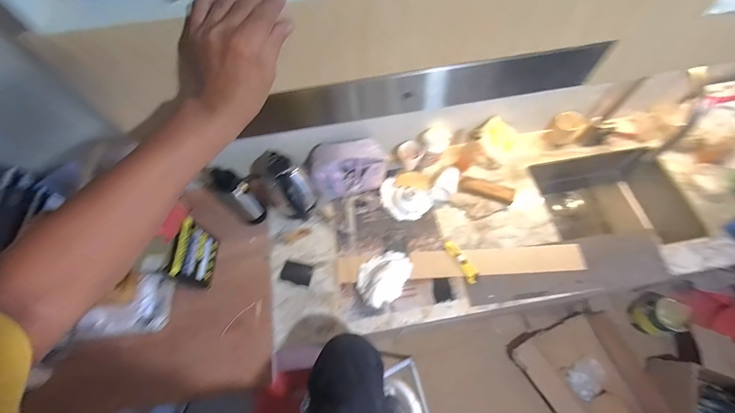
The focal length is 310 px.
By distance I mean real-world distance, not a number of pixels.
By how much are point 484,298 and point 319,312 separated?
0.483m

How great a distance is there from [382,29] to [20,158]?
37.28 inches

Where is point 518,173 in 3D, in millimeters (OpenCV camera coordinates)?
(528, -117, 1091)

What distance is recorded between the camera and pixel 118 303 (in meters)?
0.894

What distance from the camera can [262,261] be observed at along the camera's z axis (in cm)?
97.8

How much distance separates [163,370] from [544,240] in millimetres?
1227

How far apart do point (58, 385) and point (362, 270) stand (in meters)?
0.897

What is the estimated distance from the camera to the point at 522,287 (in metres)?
0.920

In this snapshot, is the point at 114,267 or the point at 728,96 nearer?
the point at 114,267

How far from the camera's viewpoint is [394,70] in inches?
16.28

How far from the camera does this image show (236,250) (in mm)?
996

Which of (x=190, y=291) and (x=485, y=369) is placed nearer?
(x=190, y=291)

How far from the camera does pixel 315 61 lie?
1.254 feet

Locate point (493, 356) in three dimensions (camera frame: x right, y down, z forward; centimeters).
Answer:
(64.8, 77.5, 160.9)

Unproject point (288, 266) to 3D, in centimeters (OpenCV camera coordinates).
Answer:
(-24.7, 18.7, 97.3)

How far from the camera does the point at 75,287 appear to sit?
0.835ft

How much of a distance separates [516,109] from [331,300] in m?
0.865

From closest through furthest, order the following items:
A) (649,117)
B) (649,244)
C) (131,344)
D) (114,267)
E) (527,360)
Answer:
(114,267) < (131,344) < (649,244) < (649,117) < (527,360)

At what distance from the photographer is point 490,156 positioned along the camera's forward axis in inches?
41.65

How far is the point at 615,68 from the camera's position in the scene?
0.475 m

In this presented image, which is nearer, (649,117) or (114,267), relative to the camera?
(114,267)

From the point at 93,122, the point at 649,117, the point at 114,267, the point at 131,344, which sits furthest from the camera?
the point at 649,117

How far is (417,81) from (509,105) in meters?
0.736
